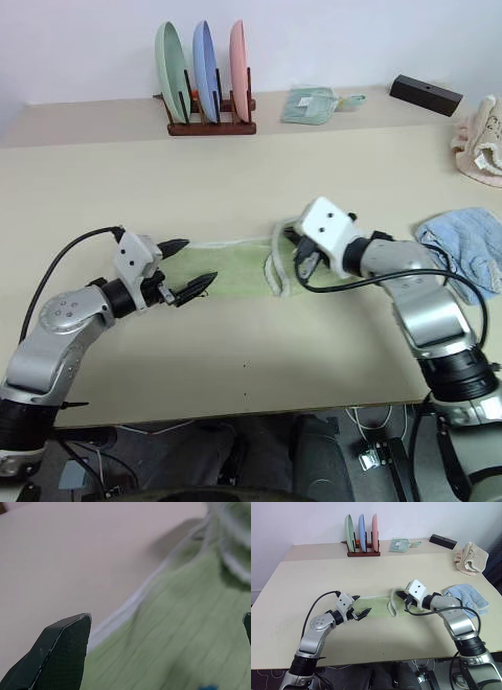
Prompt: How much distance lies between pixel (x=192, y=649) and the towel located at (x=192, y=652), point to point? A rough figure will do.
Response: 2 mm.

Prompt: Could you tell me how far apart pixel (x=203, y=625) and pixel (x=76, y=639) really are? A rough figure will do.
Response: 96 mm.

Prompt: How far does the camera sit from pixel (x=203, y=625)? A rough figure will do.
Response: 150 mm.

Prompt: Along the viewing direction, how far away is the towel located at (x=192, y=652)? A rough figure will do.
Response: 136 mm.

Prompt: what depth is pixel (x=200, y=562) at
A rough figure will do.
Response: 197 mm.

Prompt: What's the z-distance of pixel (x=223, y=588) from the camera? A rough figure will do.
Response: 176 mm.

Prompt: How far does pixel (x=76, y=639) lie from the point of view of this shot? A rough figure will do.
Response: 87 mm.

